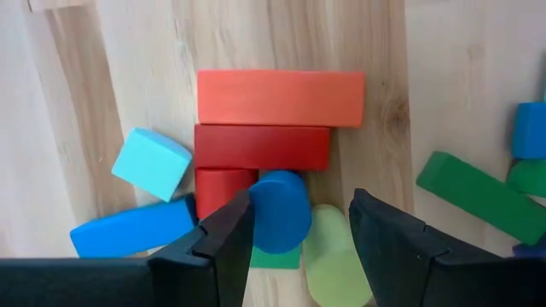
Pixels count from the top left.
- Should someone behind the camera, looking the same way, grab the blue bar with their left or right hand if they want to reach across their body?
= right
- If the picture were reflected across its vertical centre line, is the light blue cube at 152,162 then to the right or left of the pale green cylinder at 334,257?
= right
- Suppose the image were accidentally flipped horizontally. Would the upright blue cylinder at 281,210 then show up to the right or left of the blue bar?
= left
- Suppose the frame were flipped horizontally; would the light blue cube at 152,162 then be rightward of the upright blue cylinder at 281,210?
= yes
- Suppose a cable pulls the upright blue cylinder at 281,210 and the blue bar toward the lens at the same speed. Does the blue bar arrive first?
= no
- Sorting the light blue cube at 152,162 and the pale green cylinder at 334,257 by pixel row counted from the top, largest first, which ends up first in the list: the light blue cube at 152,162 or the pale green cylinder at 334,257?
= the pale green cylinder
